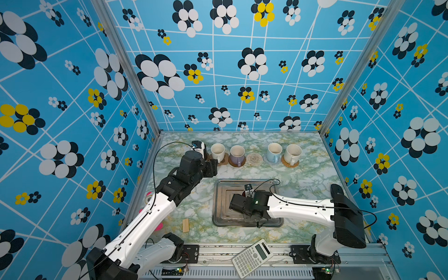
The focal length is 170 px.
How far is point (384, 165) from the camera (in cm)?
77.3
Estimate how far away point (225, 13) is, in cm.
74.6
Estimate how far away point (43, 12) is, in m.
0.51
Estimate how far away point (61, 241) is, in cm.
56.1
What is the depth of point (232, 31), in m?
0.79
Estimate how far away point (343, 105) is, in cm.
104.2
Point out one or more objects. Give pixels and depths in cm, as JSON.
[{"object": "multicolour woven round coaster", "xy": [253, 159], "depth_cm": 107.3}, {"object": "tan wicker round coaster", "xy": [283, 161], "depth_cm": 106.3}, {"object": "small wooden block", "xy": [185, 222], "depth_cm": 82.7}, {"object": "white scientific calculator", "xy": [256, 254], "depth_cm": 73.9}, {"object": "aluminium front frame rail", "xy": [215, 263], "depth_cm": 73.8}]
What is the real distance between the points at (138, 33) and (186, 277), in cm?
109.2
